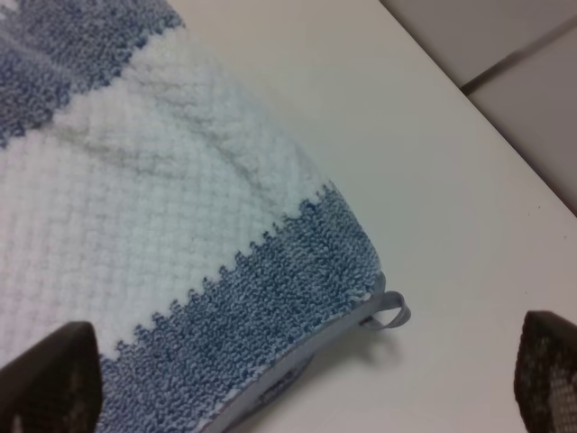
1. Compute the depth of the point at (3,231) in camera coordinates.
Looks like 21.9 centimetres.
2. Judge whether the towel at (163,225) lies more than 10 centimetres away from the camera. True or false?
true
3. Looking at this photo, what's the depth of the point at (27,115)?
Around 22.7 centimetres.
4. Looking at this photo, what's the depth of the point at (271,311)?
It's roughly 23.8 centimetres from the lens.
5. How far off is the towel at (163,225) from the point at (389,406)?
roughly 14.8 centimetres
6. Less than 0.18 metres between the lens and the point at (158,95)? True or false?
false
